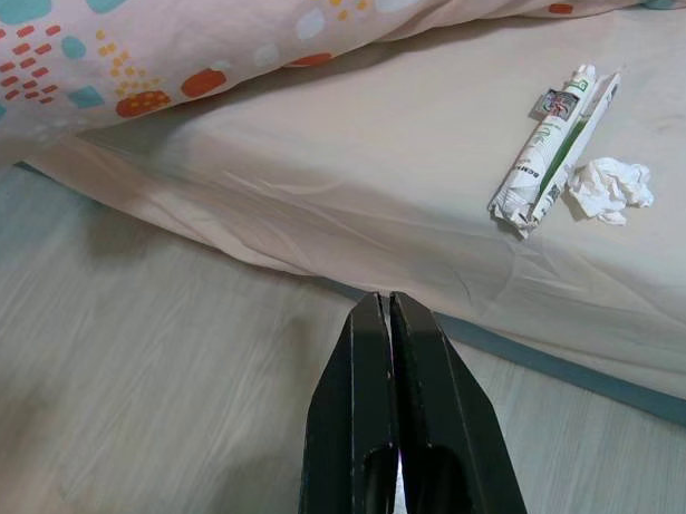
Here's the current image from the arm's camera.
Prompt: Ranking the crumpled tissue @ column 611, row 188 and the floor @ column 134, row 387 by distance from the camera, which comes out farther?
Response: the floor

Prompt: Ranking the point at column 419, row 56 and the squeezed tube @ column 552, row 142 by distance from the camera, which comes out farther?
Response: the point at column 419, row 56

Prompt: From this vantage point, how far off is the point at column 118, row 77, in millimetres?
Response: 280 millimetres

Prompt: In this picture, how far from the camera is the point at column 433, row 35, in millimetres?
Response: 349 millimetres

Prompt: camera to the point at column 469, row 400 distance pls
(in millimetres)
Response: 73 millimetres

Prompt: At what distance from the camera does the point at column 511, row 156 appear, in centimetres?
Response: 30 centimetres

